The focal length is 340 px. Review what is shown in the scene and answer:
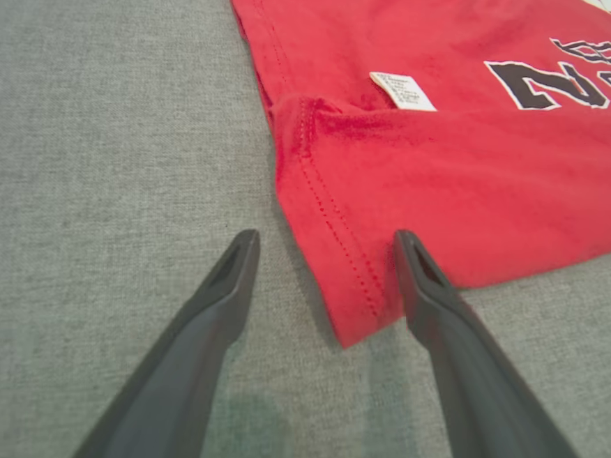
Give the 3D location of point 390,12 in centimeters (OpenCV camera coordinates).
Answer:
(5.0, -12.7, 19.5)

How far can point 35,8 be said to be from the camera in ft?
0.510

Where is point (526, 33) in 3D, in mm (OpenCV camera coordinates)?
(145, -128, 213)

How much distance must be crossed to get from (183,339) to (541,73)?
0.232 metres

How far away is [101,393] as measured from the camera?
0.093 metres

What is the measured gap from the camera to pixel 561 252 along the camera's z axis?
13.6cm

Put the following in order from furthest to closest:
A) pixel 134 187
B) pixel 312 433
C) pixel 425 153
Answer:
pixel 425 153 → pixel 134 187 → pixel 312 433

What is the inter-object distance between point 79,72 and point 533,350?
20.6cm

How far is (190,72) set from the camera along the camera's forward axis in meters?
0.150

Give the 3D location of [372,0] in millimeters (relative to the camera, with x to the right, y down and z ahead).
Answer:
(38, -133, 193)

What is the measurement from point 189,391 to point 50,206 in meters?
0.087

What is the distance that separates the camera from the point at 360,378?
0.105 metres

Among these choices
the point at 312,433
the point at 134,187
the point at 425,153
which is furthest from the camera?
the point at 425,153

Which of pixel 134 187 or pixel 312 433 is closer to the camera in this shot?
pixel 312 433

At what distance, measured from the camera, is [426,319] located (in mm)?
80

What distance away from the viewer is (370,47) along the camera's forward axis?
0.564 feet

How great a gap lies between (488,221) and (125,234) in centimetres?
13.4

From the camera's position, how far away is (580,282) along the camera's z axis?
13.3 centimetres

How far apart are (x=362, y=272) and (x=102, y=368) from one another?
8.1 centimetres

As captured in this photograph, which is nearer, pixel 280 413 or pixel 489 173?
pixel 280 413

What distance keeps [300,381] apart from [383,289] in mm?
38

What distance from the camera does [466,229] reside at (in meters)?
0.132
